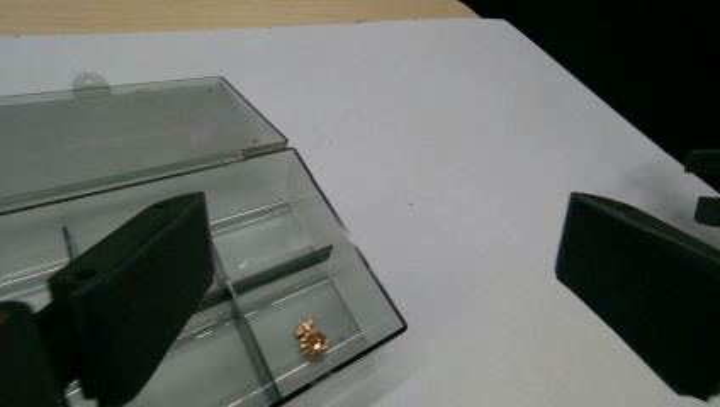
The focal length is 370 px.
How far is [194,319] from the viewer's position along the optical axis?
0.188m

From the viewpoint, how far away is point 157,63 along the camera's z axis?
0.288m

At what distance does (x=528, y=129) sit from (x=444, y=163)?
13.7 centimetres

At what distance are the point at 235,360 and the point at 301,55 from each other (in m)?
0.274

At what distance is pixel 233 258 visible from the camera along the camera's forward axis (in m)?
0.214

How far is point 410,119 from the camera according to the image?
33.7 cm

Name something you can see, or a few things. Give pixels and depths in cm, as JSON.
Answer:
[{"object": "lid", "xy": [128, 134], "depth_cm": 24.1}, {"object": "box", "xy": [281, 255], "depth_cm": 22.4}]

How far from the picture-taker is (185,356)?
0.178 meters

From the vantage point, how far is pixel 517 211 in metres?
0.308

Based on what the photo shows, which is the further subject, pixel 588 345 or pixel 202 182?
pixel 588 345

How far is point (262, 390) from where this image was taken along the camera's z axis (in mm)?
179

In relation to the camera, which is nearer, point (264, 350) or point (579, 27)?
point (264, 350)

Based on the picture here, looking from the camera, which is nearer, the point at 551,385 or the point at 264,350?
the point at 264,350

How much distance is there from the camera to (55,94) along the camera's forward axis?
244 millimetres

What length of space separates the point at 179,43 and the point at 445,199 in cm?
25.8

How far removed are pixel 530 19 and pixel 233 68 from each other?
1.734 ft

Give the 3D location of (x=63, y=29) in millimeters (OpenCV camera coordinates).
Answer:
(-239, -141, 295)

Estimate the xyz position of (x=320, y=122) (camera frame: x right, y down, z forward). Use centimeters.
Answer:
(-3.3, -6.6, 30.0)
